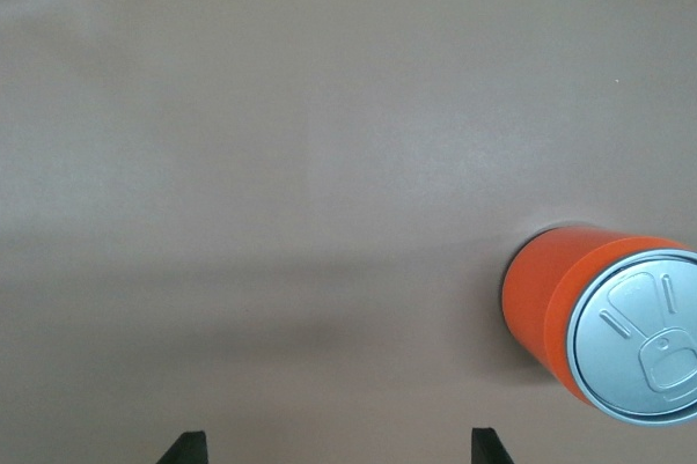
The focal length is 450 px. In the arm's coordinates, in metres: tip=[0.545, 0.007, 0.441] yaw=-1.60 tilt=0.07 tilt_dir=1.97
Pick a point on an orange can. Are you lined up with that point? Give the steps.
Orange can: at (628, 316)
Spot straight below the gripper: (380, 268)
Error right in the image ≈ 0.230 m
Error up in the image ≈ -0.016 m
Image right, in the arm's axes = (cos(yaw), sin(yaw)) = (cos(-1.60), sin(-1.60)) = (-0.029, -1.000)
Image up, in the arm's axes = (-sin(yaw), cos(yaw)) = (1.000, -0.029)
Move = error right × image right + error up × image up = 0.230 × (-0.029, -1.000) + (-0.016) × (1.000, -0.029) = (-0.023, -0.230) m
Target = tip + move = (0.545, 0.007) + (-0.023, -0.230) = (0.522, -0.223) m
Length of the move = √((-0.023)² + (-0.230)²) = 0.231 m
Lined up (within 0.02 m)? 0.231 ≥ 0.02, so no
